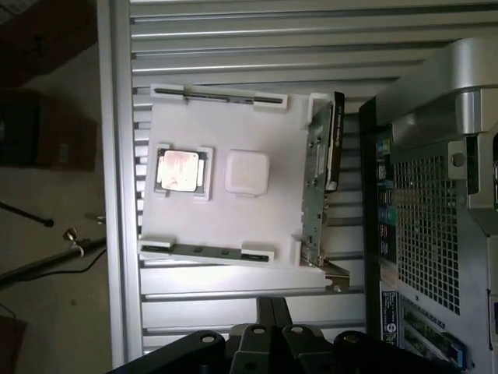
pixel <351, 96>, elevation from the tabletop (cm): 0
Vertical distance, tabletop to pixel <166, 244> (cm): 3
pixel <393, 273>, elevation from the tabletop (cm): 5
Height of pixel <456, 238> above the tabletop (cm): 14
